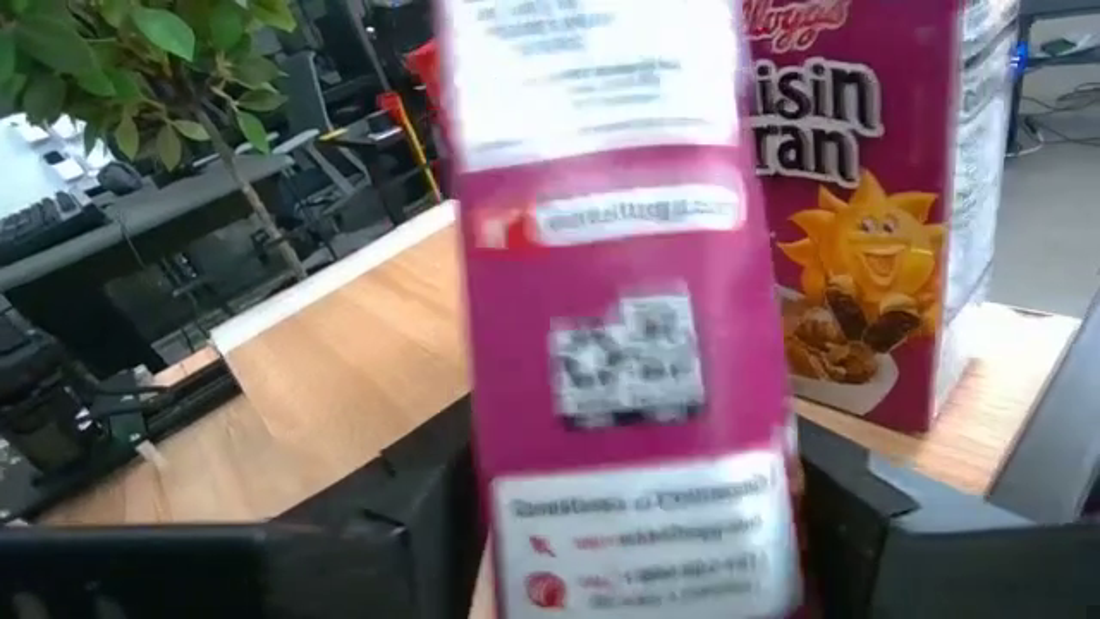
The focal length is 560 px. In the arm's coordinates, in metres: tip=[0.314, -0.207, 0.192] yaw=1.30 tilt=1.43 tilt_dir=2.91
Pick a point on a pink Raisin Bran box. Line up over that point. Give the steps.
Pink Raisin Bran box: at (880, 71)
Where the gripper would land: (669, 579)
Error right in the picture ≈ 0.065 m
Error up in the picture ≈ 0.028 m
Picture right, in the arm's axes = (cos(yaw), sin(yaw)) = (cos(1.30), sin(1.30)) = (0.267, 0.964)
Picture up, in the arm's axes = (-sin(yaw), cos(yaw)) = (-0.964, 0.267)
Move = error right * picture right + error up * picture up = 0.065 * (0.267, 0.964) + 0.028 * (-0.964, 0.267) = (-0.010, 0.070) m
Goal = tip + move = (0.314, -0.207) + (-0.010, 0.070) = (0.304, -0.137) m
Distance to move = sqrt((-0.010)^2 + 0.070^2) = 0.071 m
Already lined up (within 0.02 m)? 0.071 >= 0.02, so no
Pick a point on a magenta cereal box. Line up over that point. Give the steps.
Magenta cereal box: at (631, 420)
Where the gripper would land: (669, 579)
Error right in the picture ≈ 0.005 m, after correcting for the viewing angle (in raw pixels, the point is left of the landing spot)
Error up in the picture ≈ -0.038 m, after correcting for the viewing angle (in raw pixels, the point is above the landing spot)
Picture right, in the arm's axes = (cos(yaw), sin(yaw)) = (cos(1.30), sin(1.30)) = (0.267, 0.964)
Picture up, in the arm's axes = (-sin(yaw), cos(yaw)) = (-0.964, 0.267)
Move = error right * picture right + error up * picture up = 0.005 * (0.267, 0.964) + (-0.038) * (-0.964, 0.267) = (0.038, -0.005) m
Goal = tip + move = (0.314, -0.207) + (0.038, -0.005) = (0.352, -0.212) m
Distance to move = sqrt(0.038^2 + (-0.005)^2) = 0.038 m
Already lined up (within 0.02 m)? 0.038 >= 0.02, so no
